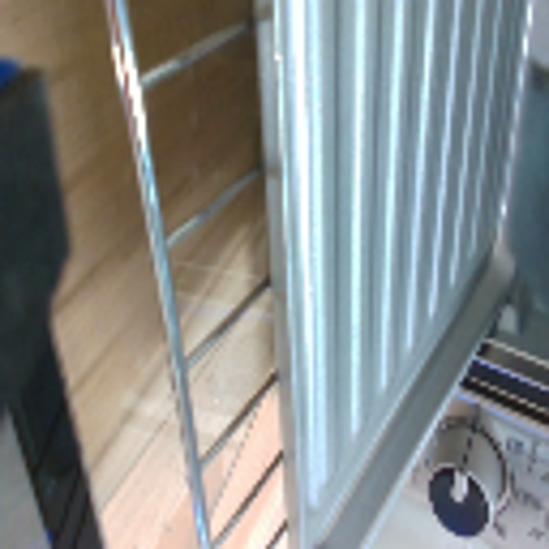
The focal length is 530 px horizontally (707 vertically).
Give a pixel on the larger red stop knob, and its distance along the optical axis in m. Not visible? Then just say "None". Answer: None
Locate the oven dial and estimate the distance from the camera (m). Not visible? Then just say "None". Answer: x=461, y=495, 0.265 metres
